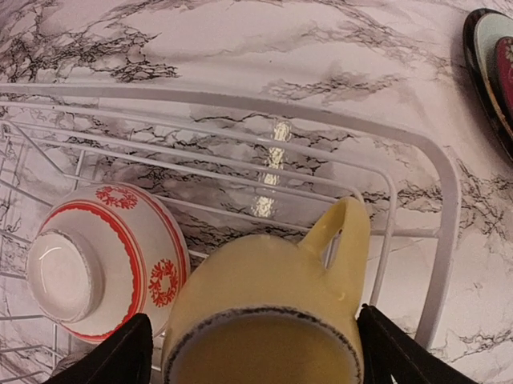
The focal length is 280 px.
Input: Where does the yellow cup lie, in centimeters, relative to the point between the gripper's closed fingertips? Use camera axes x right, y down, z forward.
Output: (0.2, -2.4, -3.1)
